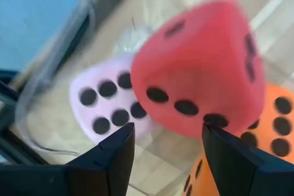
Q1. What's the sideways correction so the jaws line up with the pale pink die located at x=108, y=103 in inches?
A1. left by 2.0

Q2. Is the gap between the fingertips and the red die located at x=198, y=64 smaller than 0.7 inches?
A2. No.

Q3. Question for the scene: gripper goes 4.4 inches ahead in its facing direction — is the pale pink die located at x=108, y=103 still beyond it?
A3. No.

